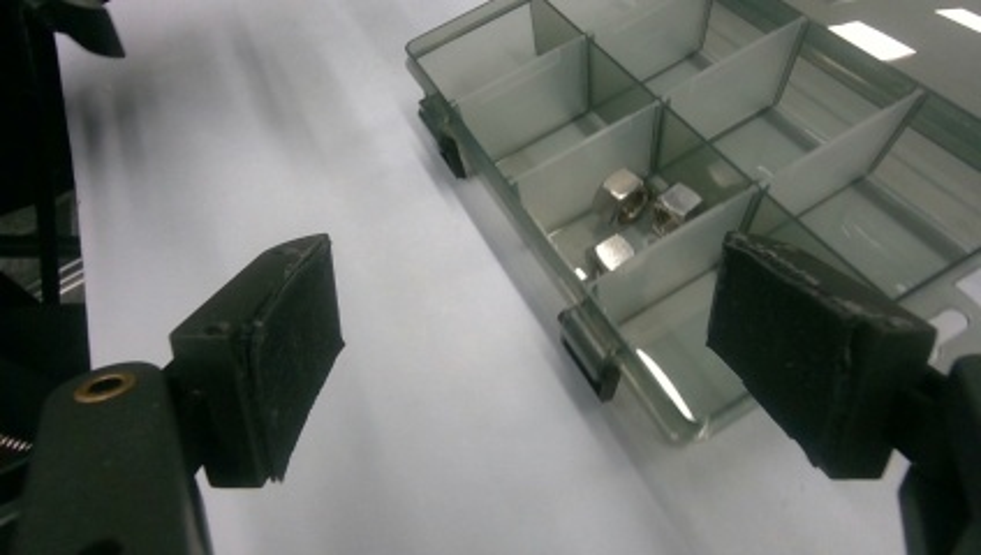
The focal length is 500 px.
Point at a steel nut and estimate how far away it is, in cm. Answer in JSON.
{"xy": [621, 197], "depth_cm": 18.8}
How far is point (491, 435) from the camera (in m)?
0.174
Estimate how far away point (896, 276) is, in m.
0.173
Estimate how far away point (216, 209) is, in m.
0.256
